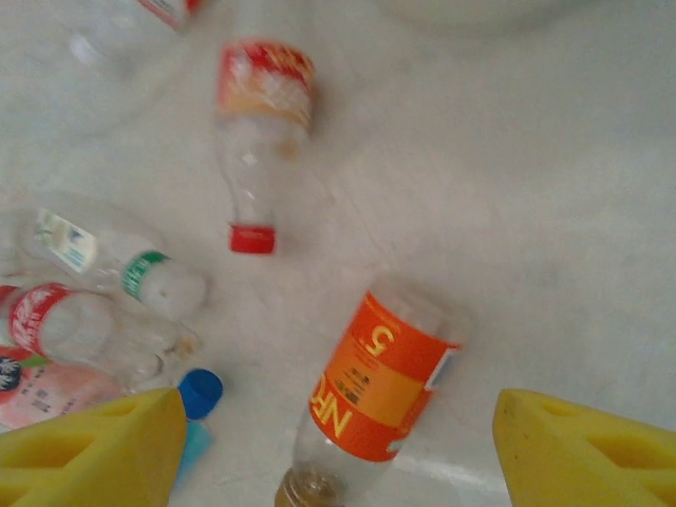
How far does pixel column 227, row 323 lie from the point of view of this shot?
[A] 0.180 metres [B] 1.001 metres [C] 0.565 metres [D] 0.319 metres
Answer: [D]
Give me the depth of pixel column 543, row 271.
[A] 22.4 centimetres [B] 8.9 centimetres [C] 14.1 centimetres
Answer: [A]
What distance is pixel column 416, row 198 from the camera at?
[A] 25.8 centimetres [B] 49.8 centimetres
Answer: [A]
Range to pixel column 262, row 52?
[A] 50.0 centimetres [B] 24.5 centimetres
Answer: [B]
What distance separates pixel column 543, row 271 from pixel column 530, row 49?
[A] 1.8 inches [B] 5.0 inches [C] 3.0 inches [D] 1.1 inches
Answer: [B]
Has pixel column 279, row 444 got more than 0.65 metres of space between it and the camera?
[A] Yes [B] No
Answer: [B]
